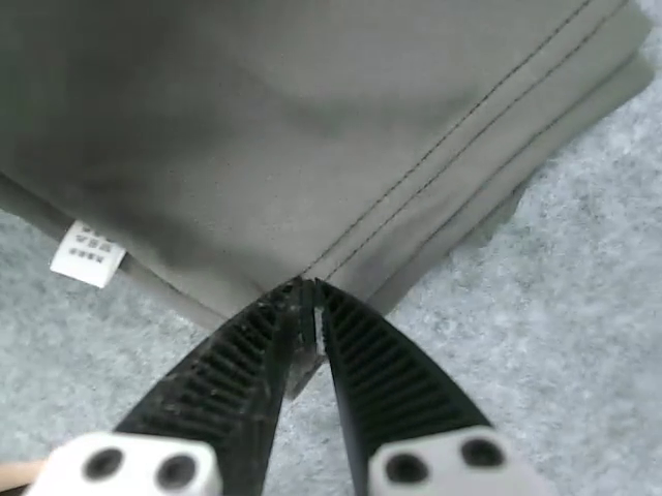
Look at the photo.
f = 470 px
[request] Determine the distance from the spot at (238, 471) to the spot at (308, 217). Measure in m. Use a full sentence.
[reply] The segment joining the spot at (238, 471) and the spot at (308, 217) has a length of 0.088 m.
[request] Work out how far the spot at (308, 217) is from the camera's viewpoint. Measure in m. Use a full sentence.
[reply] In this image, the depth of the spot at (308, 217) is roughly 0.156 m.
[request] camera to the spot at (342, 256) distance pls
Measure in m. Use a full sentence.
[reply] In this image, the depth of the spot at (342, 256) is roughly 0.159 m.
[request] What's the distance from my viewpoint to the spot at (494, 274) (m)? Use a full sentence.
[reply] The camera is separated from the spot at (494, 274) by 0.174 m.
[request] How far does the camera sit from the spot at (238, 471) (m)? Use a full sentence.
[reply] The camera sees the spot at (238, 471) at a depth of 0.084 m.
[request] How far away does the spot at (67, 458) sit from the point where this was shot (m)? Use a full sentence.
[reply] The distance between the lens and the spot at (67, 458) is 0.075 m.
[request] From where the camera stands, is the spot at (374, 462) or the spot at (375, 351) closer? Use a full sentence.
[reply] Of the spot at (374, 462) and the spot at (375, 351), the shallower in depth is the spot at (374, 462).
